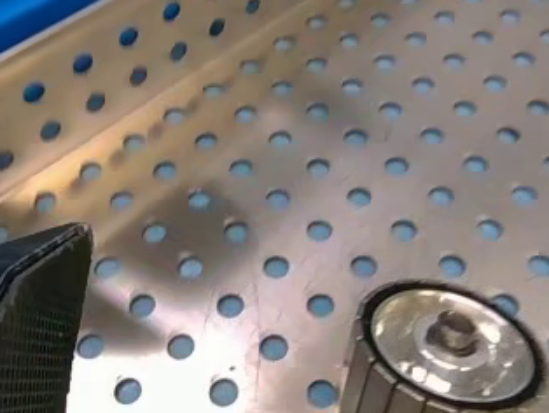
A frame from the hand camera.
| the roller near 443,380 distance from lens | 0.12m. |
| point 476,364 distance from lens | 0.13m. |
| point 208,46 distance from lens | 0.21m. |
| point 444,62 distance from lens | 0.21m. |
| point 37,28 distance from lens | 0.19m. |
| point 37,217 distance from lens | 0.18m. |
